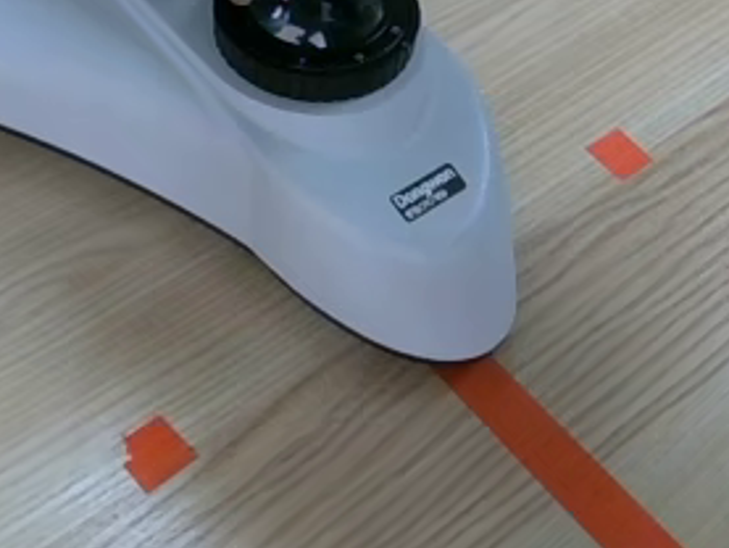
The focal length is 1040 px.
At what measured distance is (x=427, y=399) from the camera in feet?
1.12

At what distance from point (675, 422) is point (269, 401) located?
13.1 centimetres

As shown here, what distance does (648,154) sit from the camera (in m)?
0.42

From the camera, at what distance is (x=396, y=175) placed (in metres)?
0.32

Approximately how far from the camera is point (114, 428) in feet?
1.06

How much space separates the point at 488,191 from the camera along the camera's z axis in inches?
12.94

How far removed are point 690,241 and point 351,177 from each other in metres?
0.15

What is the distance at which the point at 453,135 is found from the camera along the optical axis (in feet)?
1.08

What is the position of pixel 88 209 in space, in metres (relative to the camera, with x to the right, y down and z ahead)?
(-0.101, -0.024, 0.371)

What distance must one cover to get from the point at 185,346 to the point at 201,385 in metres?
0.02

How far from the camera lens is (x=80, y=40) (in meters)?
0.34

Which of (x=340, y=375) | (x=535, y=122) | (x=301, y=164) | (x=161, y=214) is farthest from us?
(x=535, y=122)

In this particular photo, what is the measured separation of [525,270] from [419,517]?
10.4 cm

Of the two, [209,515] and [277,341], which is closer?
[209,515]

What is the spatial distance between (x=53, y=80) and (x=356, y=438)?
157 millimetres

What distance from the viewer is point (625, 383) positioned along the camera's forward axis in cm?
35.5

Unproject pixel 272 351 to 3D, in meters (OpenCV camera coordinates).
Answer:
(-0.031, 0.026, 0.346)

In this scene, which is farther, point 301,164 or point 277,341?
point 277,341

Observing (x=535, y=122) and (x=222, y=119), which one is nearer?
(x=222, y=119)

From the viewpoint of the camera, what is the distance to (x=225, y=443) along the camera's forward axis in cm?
32.5

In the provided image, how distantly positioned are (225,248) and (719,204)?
18.8 centimetres

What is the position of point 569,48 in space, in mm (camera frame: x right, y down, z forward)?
(86, -96, 449)

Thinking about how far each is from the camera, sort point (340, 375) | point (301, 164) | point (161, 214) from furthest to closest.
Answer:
point (161, 214) > point (340, 375) > point (301, 164)
